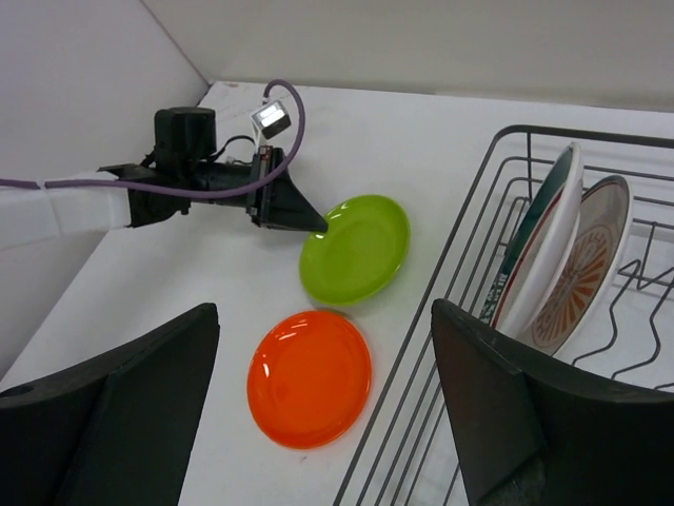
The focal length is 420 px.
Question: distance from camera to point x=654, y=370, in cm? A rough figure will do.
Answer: Approx. 36 centimeters.

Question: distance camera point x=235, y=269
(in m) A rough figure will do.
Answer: Approx. 0.59 meters.

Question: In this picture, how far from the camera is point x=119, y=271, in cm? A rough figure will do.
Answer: Approx. 69 centimeters.

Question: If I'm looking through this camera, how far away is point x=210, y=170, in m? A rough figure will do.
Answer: Approx. 0.50 meters.

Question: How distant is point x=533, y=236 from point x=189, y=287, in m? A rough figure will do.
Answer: Approx. 0.46 meters.

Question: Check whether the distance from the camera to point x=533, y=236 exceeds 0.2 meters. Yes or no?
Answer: Yes.

